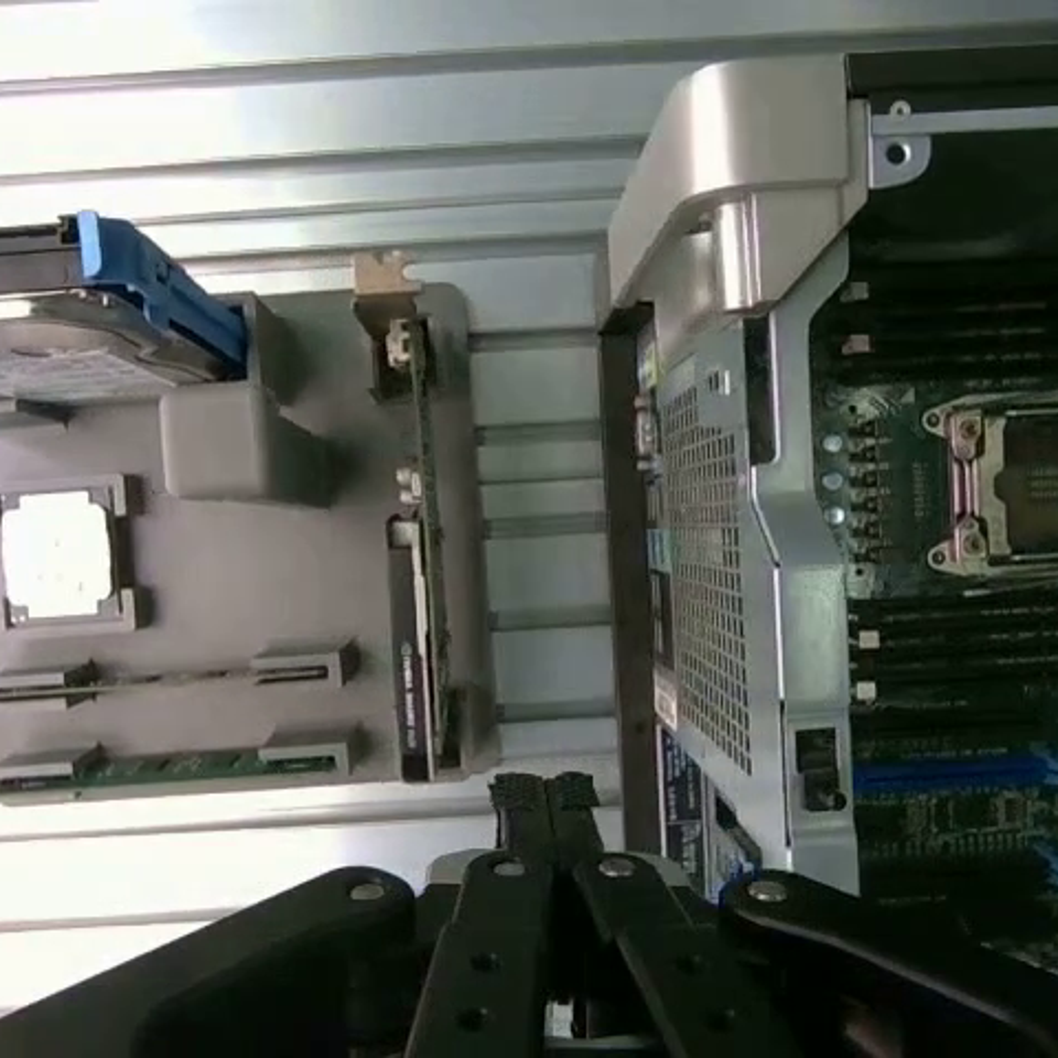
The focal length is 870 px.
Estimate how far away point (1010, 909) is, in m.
0.36
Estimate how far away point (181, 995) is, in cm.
8.0
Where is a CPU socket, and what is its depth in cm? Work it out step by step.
Location: (1052, 468)
Edges: (1044, 392), (1053, 572)
Span in pixels = √((1053 − 1044)² + (572 − 392)²) = 180 px
Real span ≈ 7.4 cm
Distance from the camera = focal length × real span / span in pixels = 870 × 7.4 / 180 = 35.8 cm
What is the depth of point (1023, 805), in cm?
35.7
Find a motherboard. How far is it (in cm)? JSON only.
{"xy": [1003, 402], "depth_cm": 34.9}
